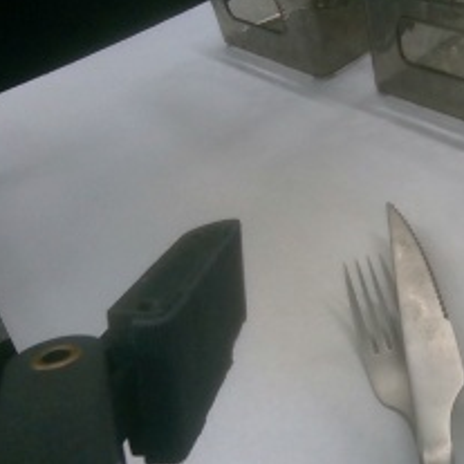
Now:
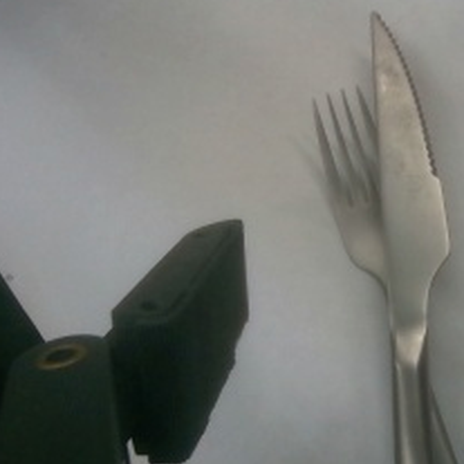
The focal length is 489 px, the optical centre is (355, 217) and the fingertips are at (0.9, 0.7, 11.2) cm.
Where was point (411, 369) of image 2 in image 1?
out of view
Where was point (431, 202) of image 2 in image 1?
[445, 339]
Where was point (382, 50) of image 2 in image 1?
[397, 228]
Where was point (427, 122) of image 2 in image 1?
[437, 283]
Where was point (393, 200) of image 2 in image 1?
[412, 340]
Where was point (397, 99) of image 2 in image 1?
[411, 262]
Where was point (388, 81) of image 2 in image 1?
[403, 250]
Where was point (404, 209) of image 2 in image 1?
[423, 346]
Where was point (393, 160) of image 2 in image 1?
[411, 308]
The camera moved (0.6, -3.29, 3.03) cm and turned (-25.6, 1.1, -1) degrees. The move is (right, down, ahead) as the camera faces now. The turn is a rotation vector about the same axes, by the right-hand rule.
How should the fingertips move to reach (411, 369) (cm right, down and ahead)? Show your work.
Same point in image 1: out of view, so can't triangulate
Depth by eye: about 14.5 cm
Right of the camera = (x - centre x) * depth / focal length = (411 - 355) * 14.5 / 489 = 1.7 cm
Down from the camera = (y - centre y) * depth / focal length = (369 - 217) * 14.5 / 489 = 4.5 cm
Offset = (right, down, depth) - fingertips = (1.7, 4.5, 14.5) - (0.9, 0.7, 11.2) = (0.8, 3.8, 3.3) cm
Between the fingers? no
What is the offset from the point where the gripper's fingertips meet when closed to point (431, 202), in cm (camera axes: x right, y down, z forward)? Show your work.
Same point in image 1: (445, 339)
Lens distortion: small
With the camera's turn undone = (445, 339) rotated by (25.6, -1.1, 1) degrees = (434, 118)
Shift in y = 118 - 202 = -84 px
Pixels from centre = 118 - 217 = -99 px
Depth = (focal length * move down - pixels from centre * move ahead) / shift = (489 * (-3.29) - (-99) * 3.03) / (-84) = (-1608.81 - (-299.97)) / (-84) = -1308.84 / (-84) = 15.6 cm
Right of the camera = (x - centre x) * depth / focal length = (431 - 355) * 15.6 / 489 = 2.4 cm
Down from the camera = (y - centre y) * depth / focal length = (202 - 217) * 15.6 / 489 = -0.5 cm
Offset = (right, down, depth) - fingertips = (2.4, -0.5, 15.6) - (0.9, 0.7, 11.2) = (1.5, -1.2, 4.4) cm
Between the fingers? no
